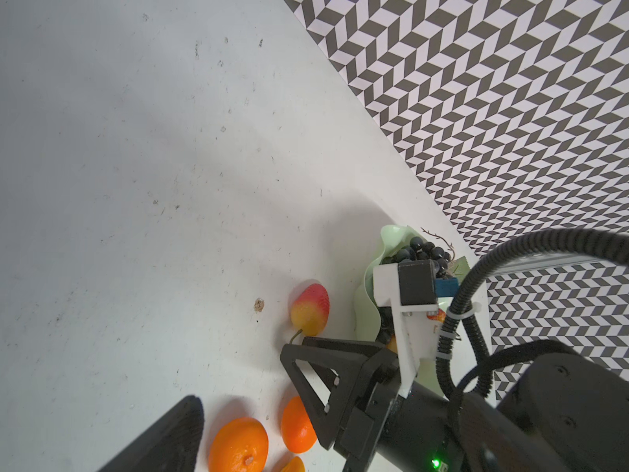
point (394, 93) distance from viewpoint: 18.3 inches
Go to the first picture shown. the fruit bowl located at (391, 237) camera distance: 13.8 inches
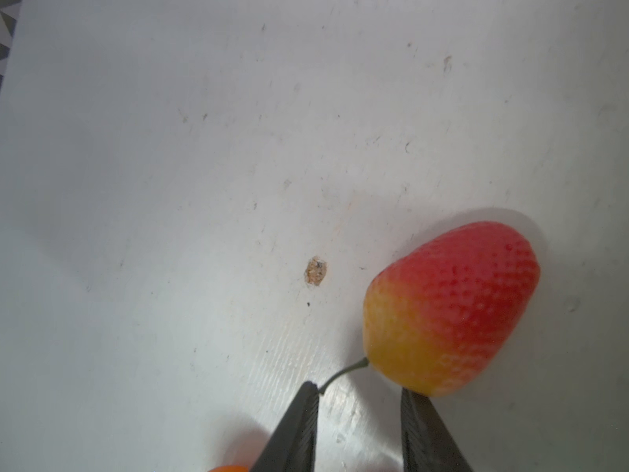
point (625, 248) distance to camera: 2.9 inches
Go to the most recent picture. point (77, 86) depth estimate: 8.3 inches
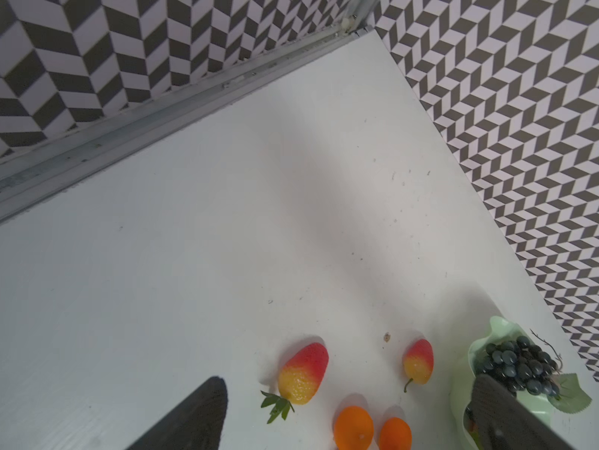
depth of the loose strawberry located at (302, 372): 9.7 inches
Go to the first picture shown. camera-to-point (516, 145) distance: 20.1 inches
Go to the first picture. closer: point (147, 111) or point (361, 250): point (147, 111)
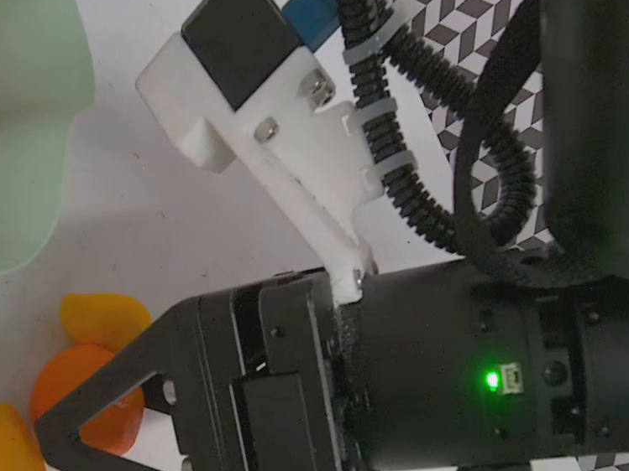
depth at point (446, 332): 5.7 inches
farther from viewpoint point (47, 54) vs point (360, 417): point (47, 54)
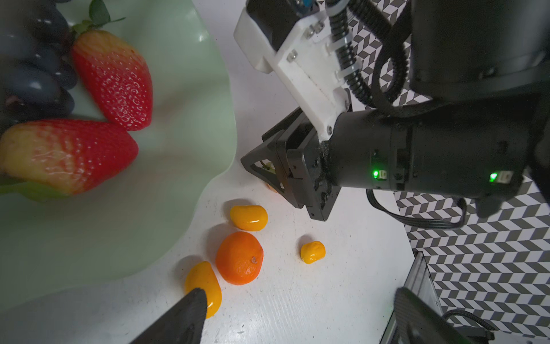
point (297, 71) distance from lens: 4.6 inches
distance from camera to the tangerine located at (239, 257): 6.2 inches
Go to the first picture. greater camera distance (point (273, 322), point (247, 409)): point (273, 322)
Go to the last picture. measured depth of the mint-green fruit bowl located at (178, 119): 5.9 inches
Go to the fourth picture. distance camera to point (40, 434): 6.5 inches
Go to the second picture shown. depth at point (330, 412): 4.4 inches
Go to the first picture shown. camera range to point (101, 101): 7.5 inches
